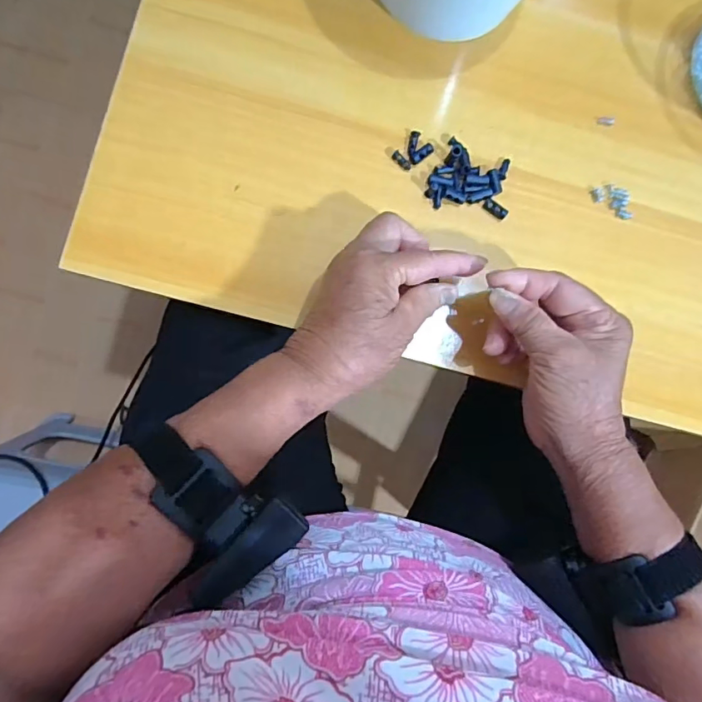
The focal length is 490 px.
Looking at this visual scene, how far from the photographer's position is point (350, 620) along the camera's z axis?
0.23 metres

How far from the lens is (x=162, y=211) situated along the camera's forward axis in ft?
1.18

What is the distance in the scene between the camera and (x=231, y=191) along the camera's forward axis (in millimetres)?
363

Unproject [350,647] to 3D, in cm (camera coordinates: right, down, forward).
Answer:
(0.0, 13.2, 21.9)

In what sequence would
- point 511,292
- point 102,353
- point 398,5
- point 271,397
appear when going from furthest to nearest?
point 102,353 → point 398,5 → point 511,292 → point 271,397

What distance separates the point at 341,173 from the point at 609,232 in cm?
21.6

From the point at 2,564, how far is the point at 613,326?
0.34 m

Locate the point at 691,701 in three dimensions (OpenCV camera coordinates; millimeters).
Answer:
(178, 183, 256)

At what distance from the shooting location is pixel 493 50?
384 millimetres

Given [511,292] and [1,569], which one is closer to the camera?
[1,569]

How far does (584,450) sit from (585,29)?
33.1 centimetres

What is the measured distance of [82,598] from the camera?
219mm

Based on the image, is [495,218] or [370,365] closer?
[370,365]

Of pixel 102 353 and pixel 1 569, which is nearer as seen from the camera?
pixel 1 569

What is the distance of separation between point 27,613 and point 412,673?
0.533 feet

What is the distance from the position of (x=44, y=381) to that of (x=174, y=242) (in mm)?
618

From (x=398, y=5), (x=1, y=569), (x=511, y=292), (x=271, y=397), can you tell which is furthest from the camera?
(x=398, y=5)

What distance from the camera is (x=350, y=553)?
29.6 cm

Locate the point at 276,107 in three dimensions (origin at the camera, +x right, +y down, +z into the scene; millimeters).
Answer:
(-56, -181, 366)

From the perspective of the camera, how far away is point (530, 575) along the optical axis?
0.32m

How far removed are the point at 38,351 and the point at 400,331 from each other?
2.481 ft

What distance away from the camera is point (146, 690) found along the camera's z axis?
0.18 m

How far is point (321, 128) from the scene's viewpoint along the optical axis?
1.213ft
